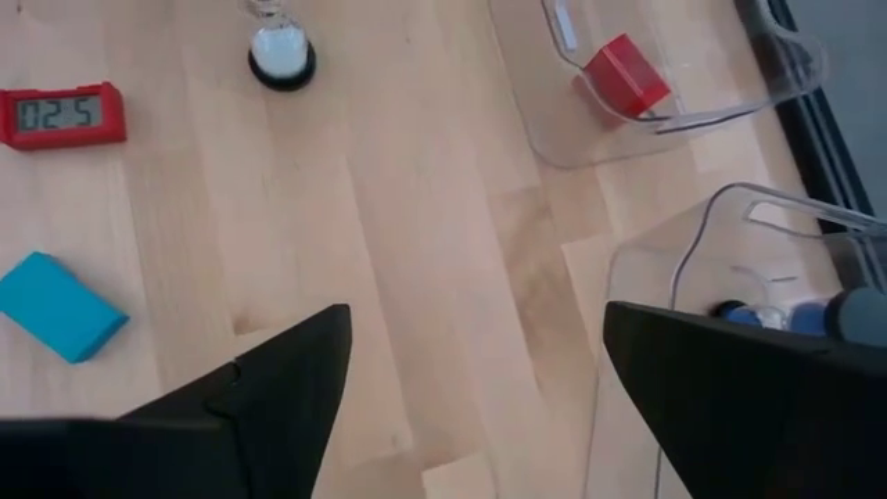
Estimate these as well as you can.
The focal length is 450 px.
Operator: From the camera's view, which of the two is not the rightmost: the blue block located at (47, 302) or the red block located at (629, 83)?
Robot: the blue block
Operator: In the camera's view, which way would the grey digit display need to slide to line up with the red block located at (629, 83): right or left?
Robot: right
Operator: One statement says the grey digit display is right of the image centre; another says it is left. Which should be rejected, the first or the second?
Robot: the first
